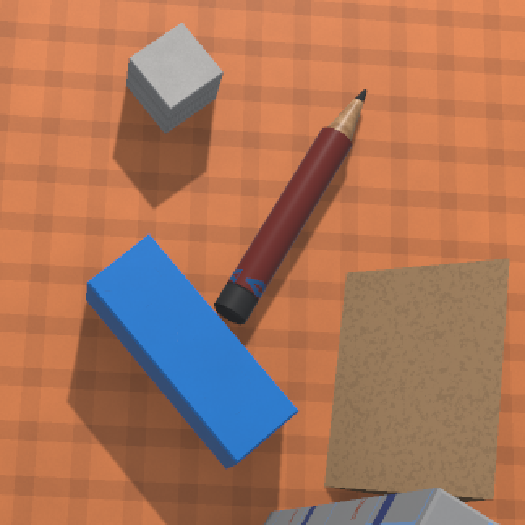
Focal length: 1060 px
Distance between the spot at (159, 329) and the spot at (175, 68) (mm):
109
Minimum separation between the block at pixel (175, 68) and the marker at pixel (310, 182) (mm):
46
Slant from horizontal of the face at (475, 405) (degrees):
47
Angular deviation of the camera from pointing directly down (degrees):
18
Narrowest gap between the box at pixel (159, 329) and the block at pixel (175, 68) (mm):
54
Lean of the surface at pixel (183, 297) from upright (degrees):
90
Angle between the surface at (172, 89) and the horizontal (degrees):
0
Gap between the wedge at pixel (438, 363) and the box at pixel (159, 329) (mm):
19
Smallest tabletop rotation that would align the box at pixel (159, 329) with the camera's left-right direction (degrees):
49
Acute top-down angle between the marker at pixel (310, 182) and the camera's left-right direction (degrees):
60
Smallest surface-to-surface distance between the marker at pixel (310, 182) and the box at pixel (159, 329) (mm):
7
